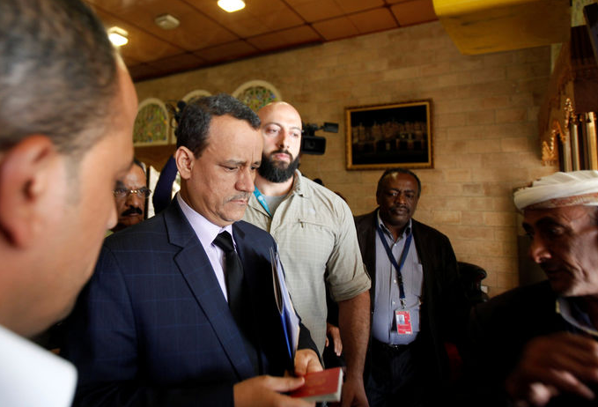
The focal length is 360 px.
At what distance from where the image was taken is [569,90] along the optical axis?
1.78 meters

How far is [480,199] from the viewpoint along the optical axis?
4.59 metres

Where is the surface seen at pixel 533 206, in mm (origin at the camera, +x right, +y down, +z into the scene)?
(808, 11, 1188)

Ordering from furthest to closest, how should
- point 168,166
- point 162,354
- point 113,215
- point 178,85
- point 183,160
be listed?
point 178,85
point 168,166
point 183,160
point 162,354
point 113,215

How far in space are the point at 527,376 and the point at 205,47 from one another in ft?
20.3

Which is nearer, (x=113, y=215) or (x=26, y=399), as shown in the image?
(x=26, y=399)

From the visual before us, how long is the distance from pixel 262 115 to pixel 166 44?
428 centimetres

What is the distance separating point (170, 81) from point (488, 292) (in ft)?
21.6

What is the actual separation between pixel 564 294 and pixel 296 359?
3.01 feet

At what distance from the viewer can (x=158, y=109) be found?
730 centimetres

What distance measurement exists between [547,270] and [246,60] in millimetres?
6093

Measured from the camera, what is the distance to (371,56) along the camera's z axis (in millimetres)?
5337

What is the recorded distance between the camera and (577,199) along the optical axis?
1070mm

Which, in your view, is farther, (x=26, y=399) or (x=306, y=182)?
(x=306, y=182)

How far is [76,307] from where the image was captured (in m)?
1.07

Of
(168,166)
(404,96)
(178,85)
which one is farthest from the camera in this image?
(178,85)

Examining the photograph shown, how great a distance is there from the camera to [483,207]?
457 centimetres

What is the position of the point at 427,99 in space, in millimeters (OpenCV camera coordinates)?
(1797, -1447, 4933)

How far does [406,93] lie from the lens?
5098 millimetres

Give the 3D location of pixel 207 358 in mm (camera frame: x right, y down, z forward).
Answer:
(-286, 490, 1113)

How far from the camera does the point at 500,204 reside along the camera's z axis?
447cm

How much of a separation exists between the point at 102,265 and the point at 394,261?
2282 millimetres
